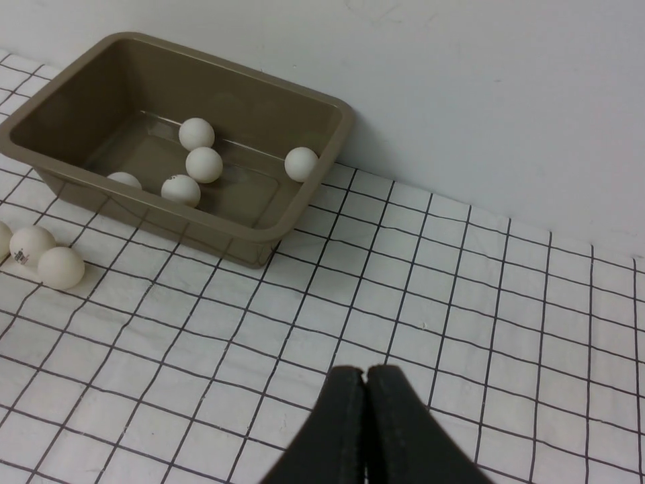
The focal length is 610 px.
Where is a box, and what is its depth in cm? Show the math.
Pixel: (94, 128)
Edge pixels: (38, 92), (315, 190)
Size in pixels = sqrt((315 - 38)**2 + (190 - 92)**2) = 294 px
Real size ~ 30.5 cm
Distance = focal length * real size / size in pixels = 610 * 30.5 / 294 = 63.3 cm
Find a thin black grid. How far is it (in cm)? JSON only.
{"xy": [443, 337], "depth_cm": 60.1}
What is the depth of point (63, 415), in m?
0.509
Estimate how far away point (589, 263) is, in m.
0.685
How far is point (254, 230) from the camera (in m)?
0.550
